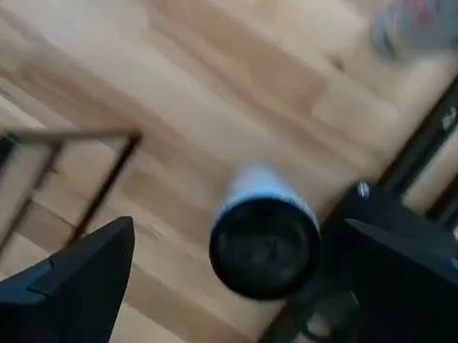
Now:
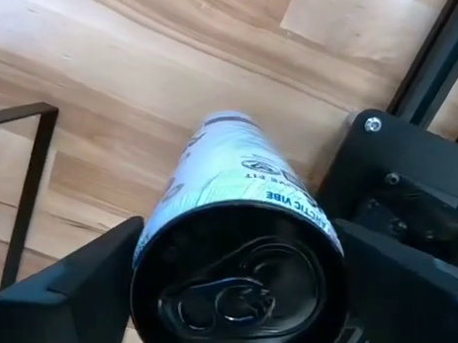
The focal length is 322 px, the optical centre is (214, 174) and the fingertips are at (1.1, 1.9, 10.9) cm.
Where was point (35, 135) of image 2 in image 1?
[121, 151]
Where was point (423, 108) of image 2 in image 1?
[401, 185]
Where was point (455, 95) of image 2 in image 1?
[426, 181]
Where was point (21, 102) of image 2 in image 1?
[119, 124]
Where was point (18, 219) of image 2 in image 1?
[89, 211]
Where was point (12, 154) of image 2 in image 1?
[100, 161]
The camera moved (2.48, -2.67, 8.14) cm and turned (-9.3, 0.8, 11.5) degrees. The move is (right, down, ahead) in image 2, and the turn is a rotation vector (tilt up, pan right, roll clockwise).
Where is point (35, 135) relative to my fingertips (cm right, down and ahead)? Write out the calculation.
In image 1: (121, 151)
Lens distortion: small
Without the rotation = (121, 151) rotated by (9.3, -0.8, -11.5) degrees = (106, 118)
Parallax in x = 106 - 35 = 71 px
Pixels from centre = 106 - 214 = -108 px
Depth = (focal length * move right - pixels from centre * move ahead) / parallax = (322 * 2.48 - (-108) * 8.14) / 71 = (798.56 - (-879.12)) / 71 = 1677.68 / 71 = 23.6 cm
Right of the camera ≈ -13.3 cm
Down from the camera ≈ -2.9 cm
From the fingertips = (right, down, depth) - fingertips = (-13.3, -2.9, 23.6) - (1.1, 1.9, 10.9) = (-14.4, -4.8, 12.7) cm
Is that point where the fingertips would close? no
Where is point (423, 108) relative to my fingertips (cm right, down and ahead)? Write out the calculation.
In image 1: (401, 185)
Lens distortion: small
Without the rotation = (401, 185) rotated by (9.3, -0.8, -11.5) degrees = (391, 95)
Parallax in x = 391 - 423 = -32 px
Pixels from centre = 391 - 214 = 177 px
Depth = (focal length * move right - pixels from centre * move ahead) / parallax = (322 * 2.48 - 177 * 8.14) / (-32) = (798.56 - 1440.78) / (-32) = -642.22 / (-32) = 20.1 cm
Right of the camera ≈ 13.2 cm
Down from the camera ≈ -4.2 cm
From the fingertips = (right, down, depth) - fingertips = (13.2, -4.2, 20.1) - (1.1, 1.9, 10.9) = (12.1, -6.1, 9.2) cm
Is that point where the fingertips would close? no
